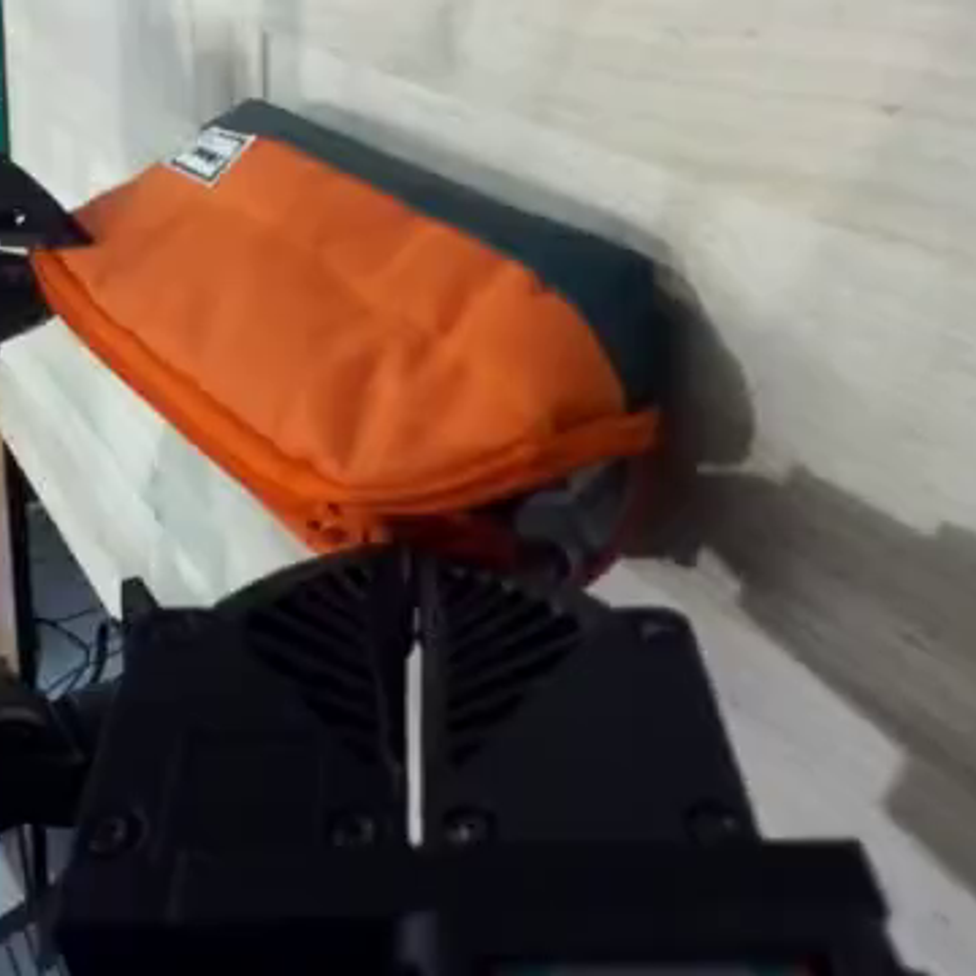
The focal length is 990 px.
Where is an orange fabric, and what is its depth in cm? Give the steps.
Pixel: (359, 356)
Edges: (234, 476), (449, 225)
Apparent size = √((449 - 234)² + (476 - 225)²) = 330 px
True size ≈ 7.8 cm
Distance = focal length · true size / apparent size = 990 · 7.8 / 330 = 23.4 cm
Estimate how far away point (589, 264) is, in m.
0.220
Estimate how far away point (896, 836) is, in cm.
20.7
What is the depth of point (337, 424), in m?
0.214
